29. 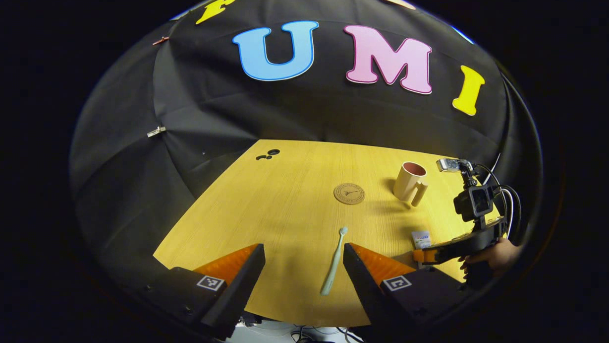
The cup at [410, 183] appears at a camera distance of 361 mm.
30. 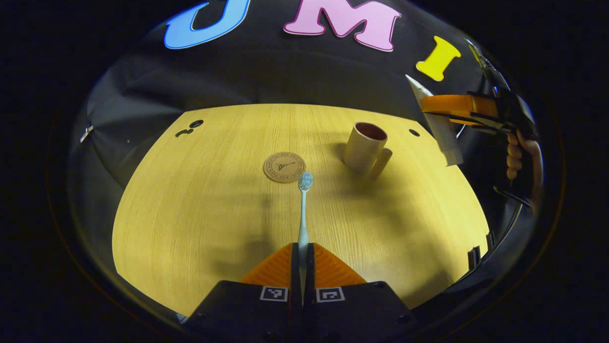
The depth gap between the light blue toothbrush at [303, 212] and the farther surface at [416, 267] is 31 mm.
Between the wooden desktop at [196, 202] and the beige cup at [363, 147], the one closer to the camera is the wooden desktop.
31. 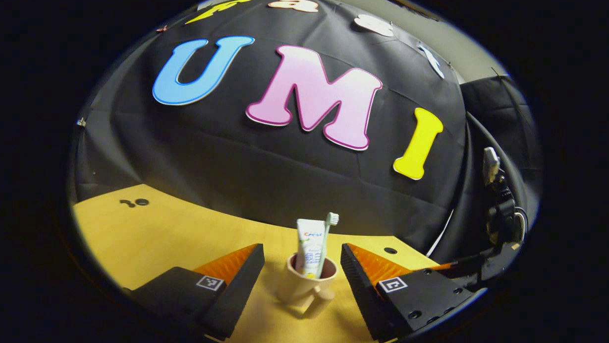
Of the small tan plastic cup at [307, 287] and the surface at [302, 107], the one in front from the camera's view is the small tan plastic cup at [307, 287].
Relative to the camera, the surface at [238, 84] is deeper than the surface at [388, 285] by 300 mm.
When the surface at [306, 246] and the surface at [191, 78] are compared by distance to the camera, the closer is the surface at [306, 246].
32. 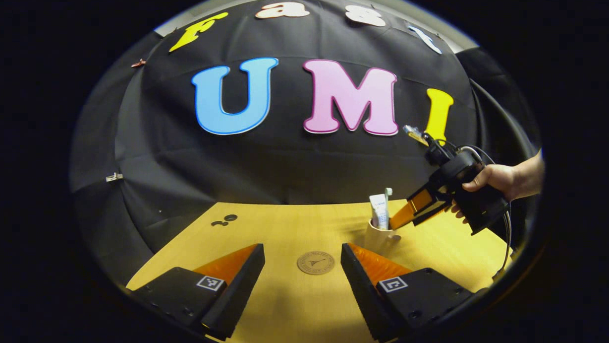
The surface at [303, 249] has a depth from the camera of 373 mm.
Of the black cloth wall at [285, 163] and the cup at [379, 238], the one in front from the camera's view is the cup.
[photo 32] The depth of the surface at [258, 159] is 572 mm.
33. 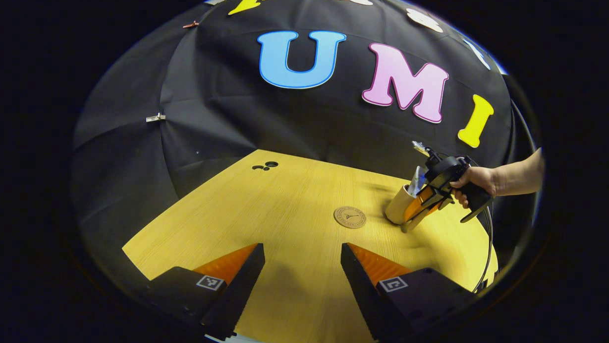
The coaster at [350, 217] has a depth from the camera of 392 mm.
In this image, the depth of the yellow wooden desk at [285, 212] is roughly 380 mm.
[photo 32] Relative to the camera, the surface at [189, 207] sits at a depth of 558 mm.
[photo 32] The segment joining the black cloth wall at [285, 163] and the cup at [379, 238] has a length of 425 mm.
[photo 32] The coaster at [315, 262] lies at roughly 320 mm from the camera.
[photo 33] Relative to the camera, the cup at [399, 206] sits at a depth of 360 mm.
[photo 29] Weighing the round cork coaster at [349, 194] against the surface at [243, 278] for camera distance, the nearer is the surface at [243, 278].
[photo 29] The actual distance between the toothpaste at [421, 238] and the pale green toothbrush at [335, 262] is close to 227 mm.
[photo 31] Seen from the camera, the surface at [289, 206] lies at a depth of 485 mm.
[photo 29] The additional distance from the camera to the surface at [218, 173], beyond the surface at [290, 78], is 208 mm.
